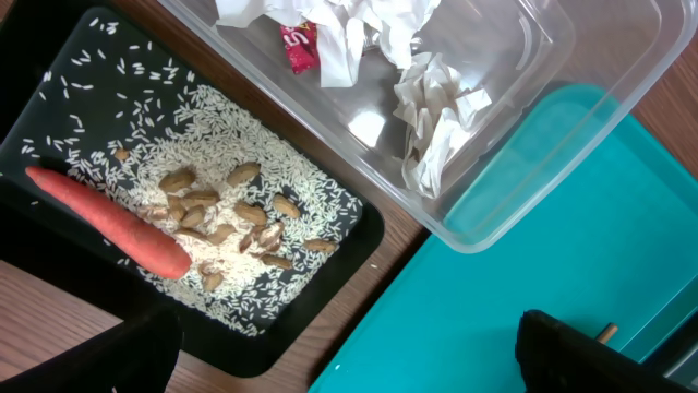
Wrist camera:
Question: Were the photo printed and hung upside down on a wall, which of the red wrapper or the carrot would be seen nearer the ceiling?
Answer: The carrot

Question: If the carrot were pushed straight away from the red wrapper, which way would it move from the camera's view, right or left?
Answer: Left

Question: Sweeping upward from the bottom border of the picture, would the red wrapper be reached before the carrot?
Answer: No

Question: If my eyes are on the red wrapper and I'm where the camera is, should I glance right or left to spot the carrot?
Answer: Left

